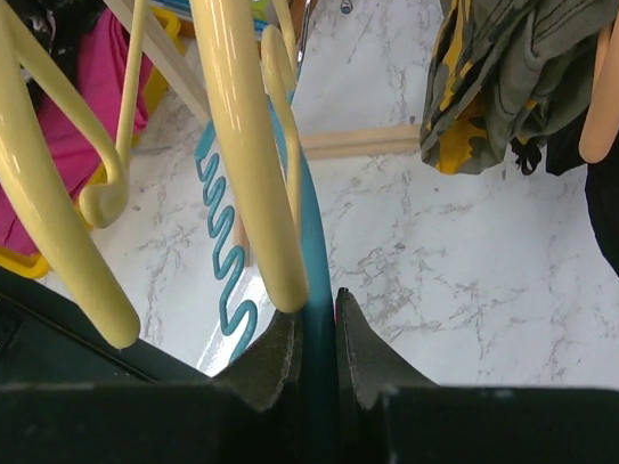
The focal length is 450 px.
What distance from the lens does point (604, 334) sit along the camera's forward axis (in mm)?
455

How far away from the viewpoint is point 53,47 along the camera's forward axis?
1.675 feet

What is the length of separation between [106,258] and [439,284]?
41.3cm

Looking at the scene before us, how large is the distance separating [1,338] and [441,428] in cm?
66.7

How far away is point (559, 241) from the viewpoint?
487 millimetres

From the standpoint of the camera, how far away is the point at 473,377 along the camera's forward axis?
0.465 meters

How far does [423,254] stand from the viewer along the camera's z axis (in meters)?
0.509

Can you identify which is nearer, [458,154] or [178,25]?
[458,154]

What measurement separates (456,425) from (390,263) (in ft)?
1.603

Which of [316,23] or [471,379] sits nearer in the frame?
[471,379]

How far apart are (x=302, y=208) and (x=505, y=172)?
43.6cm

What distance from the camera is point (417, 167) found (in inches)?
21.16

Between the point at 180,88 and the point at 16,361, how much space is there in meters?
0.410

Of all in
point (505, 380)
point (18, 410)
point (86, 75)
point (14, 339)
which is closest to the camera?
point (18, 410)

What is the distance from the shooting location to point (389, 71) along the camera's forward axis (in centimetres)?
57.8

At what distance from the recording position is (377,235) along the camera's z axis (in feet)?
1.717

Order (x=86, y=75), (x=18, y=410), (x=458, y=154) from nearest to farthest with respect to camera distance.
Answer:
1. (x=18, y=410)
2. (x=458, y=154)
3. (x=86, y=75)

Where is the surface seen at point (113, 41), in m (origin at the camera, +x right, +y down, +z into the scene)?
(-0.211, -0.205, 0.489)

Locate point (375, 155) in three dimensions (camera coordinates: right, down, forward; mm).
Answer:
(82, -94, 550)

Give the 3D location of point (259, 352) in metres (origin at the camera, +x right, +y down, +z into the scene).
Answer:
(-0.010, 0.025, 0.094)

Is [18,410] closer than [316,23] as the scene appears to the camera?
Yes

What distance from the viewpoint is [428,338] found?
48.4cm

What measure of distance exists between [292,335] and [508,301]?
44.1cm
